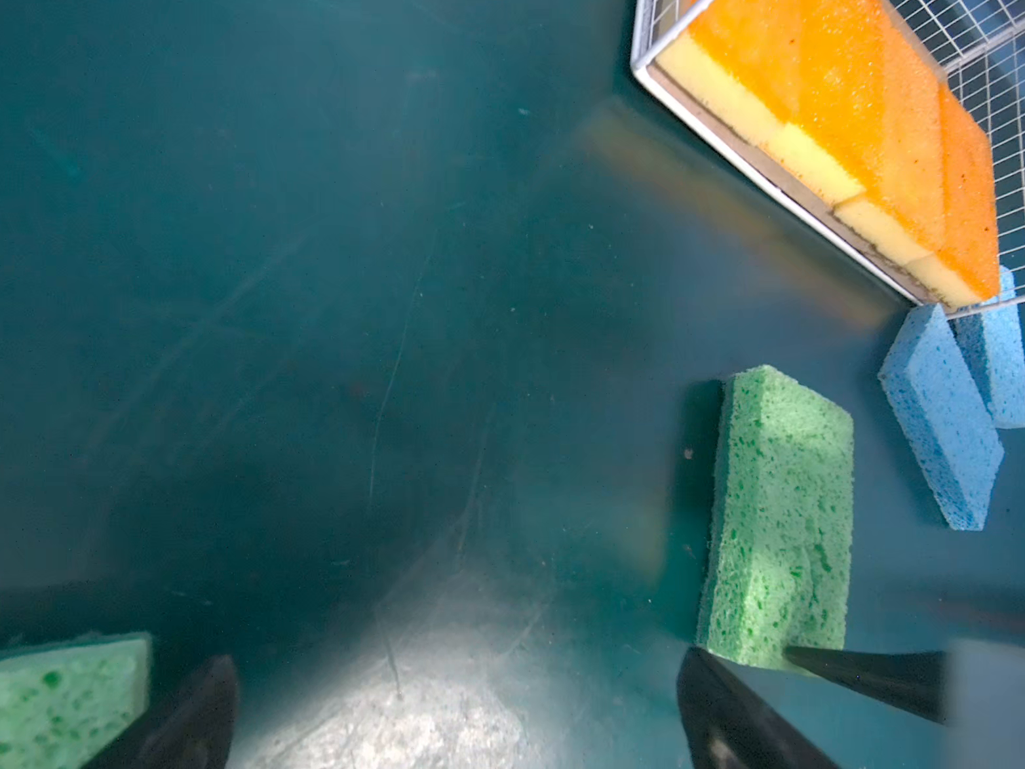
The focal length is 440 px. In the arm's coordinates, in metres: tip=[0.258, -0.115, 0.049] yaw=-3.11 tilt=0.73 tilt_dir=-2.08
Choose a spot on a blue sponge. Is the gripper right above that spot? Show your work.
Blue sponge: pixel (926, 379)
Spot straight below the gripper: (395, 616)
Error right in the image ≈ 0.323 m
Error up in the image ≈ 0.094 m
Image right, in the arm's axes = (cos(yaw), sin(yaw)) = (cos(-3.11), sin(-3.11)) = (-1.000, -0.032)
Image up, in the arm's axes = (-sin(yaw), cos(yaw)) = (0.032, -1.000)
Move = error right * image right + error up * image up = 0.323 * (-1.000, -0.032) + 0.094 * (0.032, -1.000) = (-0.320, -0.104) m
Target = tip + move = (0.258, -0.115) + (-0.320, -0.104) = (-0.062, -0.219) m
Distance to move = sqrt((-0.320)^2 + (-0.104)^2) = 0.336 m
Lined up (within 0.02 m)? 0.336 >= 0.02, so no
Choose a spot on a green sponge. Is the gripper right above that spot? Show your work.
Green sponge: pixel (777, 576)
Spot straight below the gripper: (395, 616)
Error right in the image ≈ 0.154 m
Error up in the image ≈ 0.001 m
Image right, in the arm's axes = (cos(yaw), sin(yaw)) = (cos(-3.11), sin(-3.11)) = (-1.000, -0.032)
Image up, in the arm's axes = (-sin(yaw), cos(yaw)) = (0.032, -1.000)
Move = error right * image right + error up * image up = 0.154 * (-1.000, -0.032) + 0.001 * (0.032, -1.000) = (-0.154, -0.006) m
Target = tip + move = (0.258, -0.115) + (-0.154, -0.006) = (0.104, -0.121) m
Distance to move = sqrt((-0.154)^2 + (-0.006)^2) = 0.154 m
Lined up (within 0.02 m)? 0.154 >= 0.02, so no
